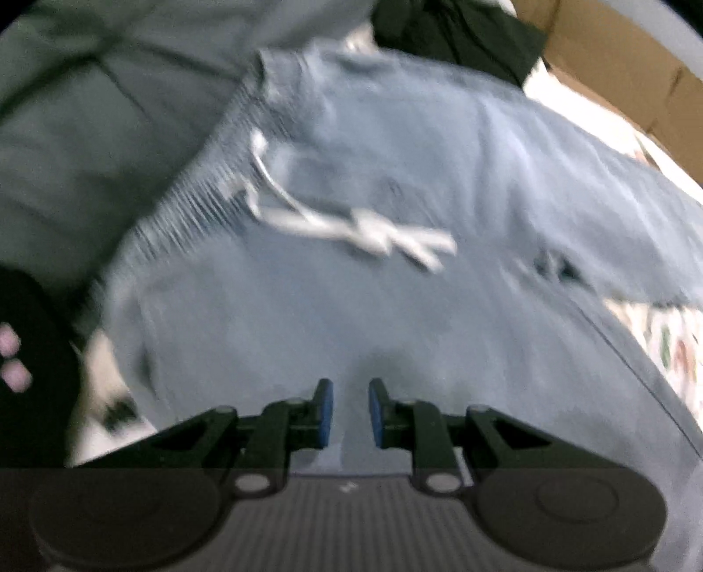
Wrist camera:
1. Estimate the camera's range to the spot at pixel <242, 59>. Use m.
Approximately 0.254 m.
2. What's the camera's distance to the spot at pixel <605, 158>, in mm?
Approximately 314 mm.
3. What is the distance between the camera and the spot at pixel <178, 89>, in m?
Approximately 0.223 m.
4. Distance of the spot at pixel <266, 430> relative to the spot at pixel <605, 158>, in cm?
Approximately 50.4 cm.
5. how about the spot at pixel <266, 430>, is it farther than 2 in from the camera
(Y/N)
Y.
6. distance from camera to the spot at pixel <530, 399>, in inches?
Approximately 8.1 in.
